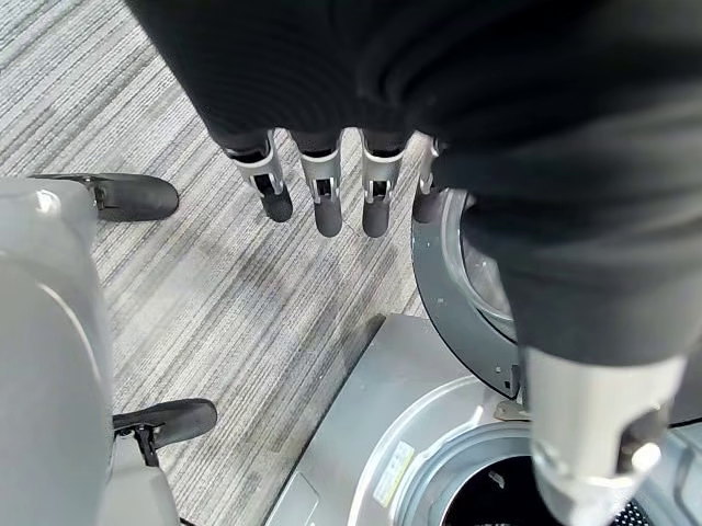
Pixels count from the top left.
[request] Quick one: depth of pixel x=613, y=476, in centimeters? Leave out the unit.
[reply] 7.5
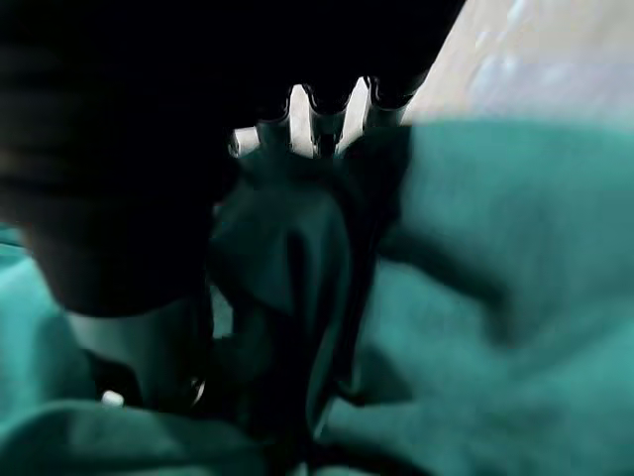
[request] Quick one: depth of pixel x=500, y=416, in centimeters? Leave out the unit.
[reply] 6.7
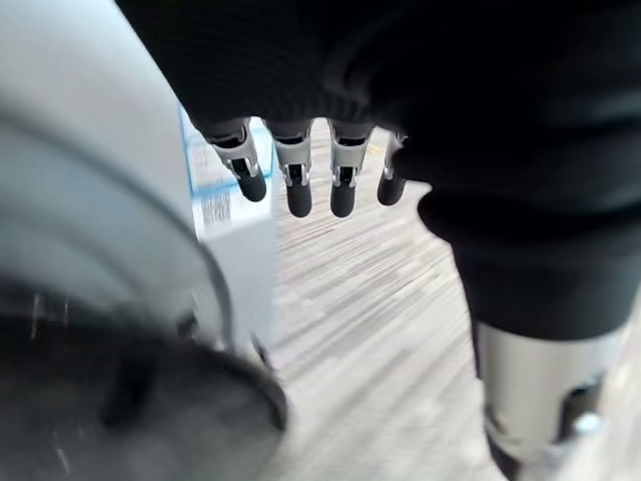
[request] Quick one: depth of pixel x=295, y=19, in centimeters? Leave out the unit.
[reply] 5.8
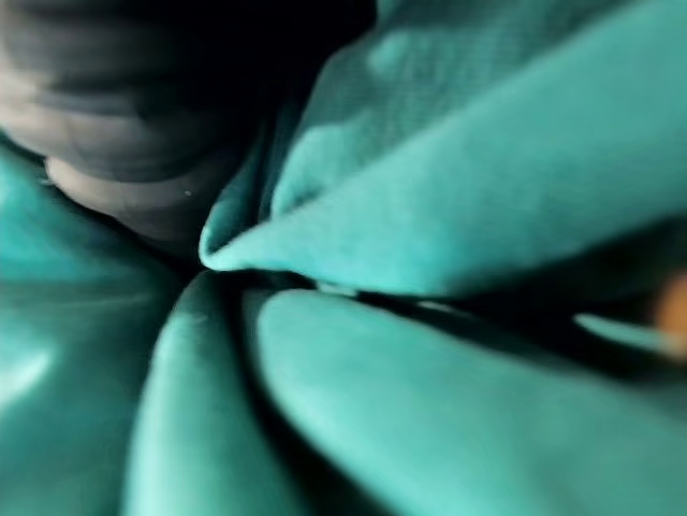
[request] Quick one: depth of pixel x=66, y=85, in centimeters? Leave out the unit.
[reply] 6.4
